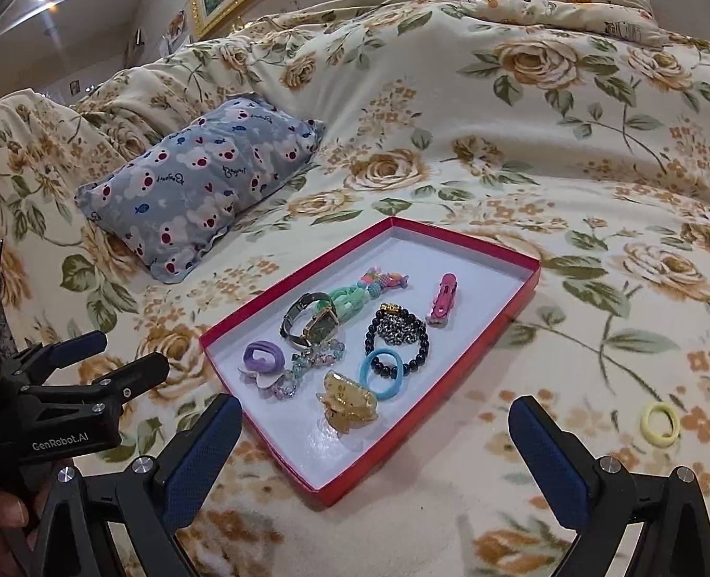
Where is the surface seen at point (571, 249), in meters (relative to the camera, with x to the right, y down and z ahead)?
(0.270, -0.053, 0.334)

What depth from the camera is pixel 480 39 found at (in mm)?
452

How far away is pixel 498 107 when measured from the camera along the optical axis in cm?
49.4

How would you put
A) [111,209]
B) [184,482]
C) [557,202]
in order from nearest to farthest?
[184,482] < [557,202] < [111,209]

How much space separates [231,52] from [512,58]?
801 millimetres

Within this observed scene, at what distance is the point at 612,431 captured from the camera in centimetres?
14.8

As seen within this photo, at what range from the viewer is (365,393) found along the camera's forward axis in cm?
20.5

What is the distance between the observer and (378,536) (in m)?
0.14

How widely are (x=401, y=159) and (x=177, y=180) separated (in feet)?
1.50

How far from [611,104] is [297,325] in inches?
25.17

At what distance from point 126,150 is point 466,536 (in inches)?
35.67

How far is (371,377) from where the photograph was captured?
24.7cm

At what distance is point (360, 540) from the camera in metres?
0.14

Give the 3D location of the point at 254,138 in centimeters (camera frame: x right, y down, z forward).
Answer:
(-23.8, -35.2, 66.5)

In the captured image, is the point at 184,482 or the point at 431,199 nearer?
the point at 184,482

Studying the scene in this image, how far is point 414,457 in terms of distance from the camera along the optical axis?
18.5 centimetres

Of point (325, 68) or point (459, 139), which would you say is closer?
point (459, 139)
